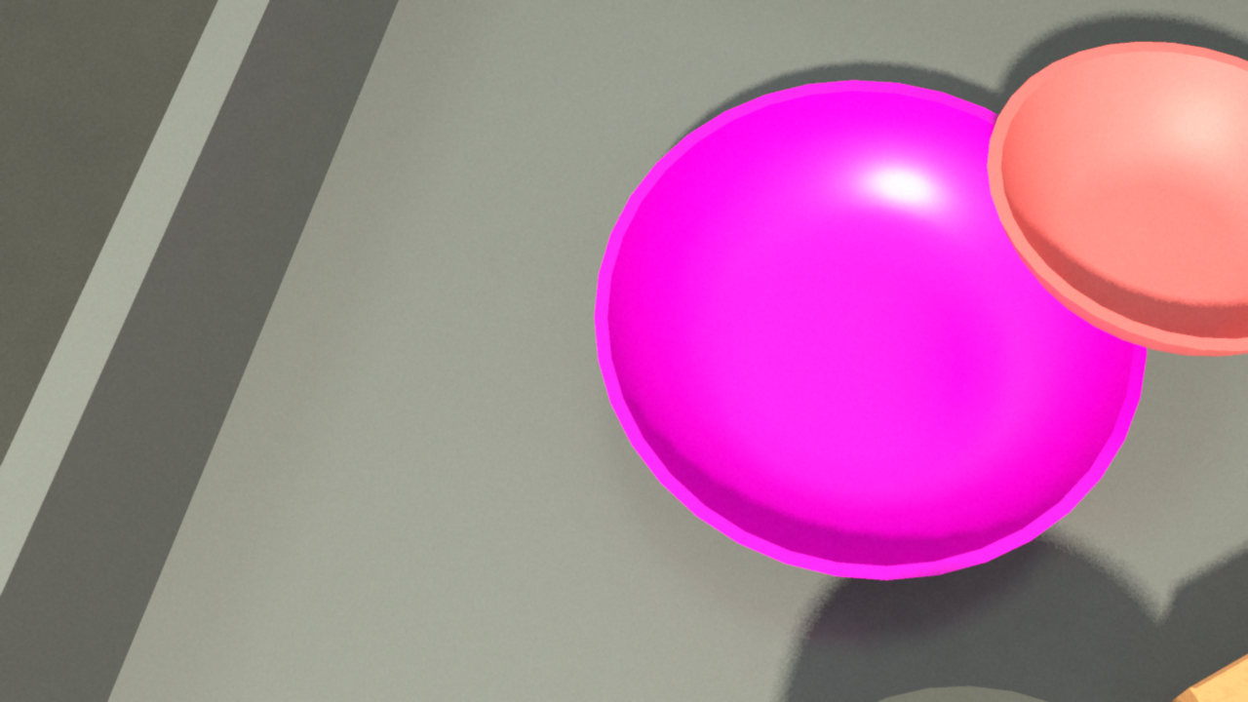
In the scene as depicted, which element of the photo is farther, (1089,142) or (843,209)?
(843,209)

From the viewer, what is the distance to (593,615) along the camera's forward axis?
1.255 ft

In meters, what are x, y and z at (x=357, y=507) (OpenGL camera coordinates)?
(-0.063, -0.037, -0.394)

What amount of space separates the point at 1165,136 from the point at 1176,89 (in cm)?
1.1

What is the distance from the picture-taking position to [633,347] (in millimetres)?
389

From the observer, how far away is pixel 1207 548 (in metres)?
0.386

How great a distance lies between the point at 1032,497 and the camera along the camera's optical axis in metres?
0.373

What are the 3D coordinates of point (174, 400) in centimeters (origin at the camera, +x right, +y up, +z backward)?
(-10.0, -1.1, -37.0)

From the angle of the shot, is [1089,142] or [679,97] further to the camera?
[679,97]

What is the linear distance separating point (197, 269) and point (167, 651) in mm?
88

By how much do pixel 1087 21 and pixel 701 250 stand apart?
0.417 ft

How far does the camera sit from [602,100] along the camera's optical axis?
438mm

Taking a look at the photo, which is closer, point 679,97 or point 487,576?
point 487,576

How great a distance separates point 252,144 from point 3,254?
9.2 cm

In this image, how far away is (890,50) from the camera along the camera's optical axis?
0.443 meters

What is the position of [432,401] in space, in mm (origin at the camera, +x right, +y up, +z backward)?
(-46, -12, -405)

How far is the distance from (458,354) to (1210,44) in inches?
8.42

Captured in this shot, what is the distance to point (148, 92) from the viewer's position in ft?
1.463

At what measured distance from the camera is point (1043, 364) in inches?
15.58

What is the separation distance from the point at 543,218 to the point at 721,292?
0.051m

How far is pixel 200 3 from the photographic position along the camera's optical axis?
1.500 ft
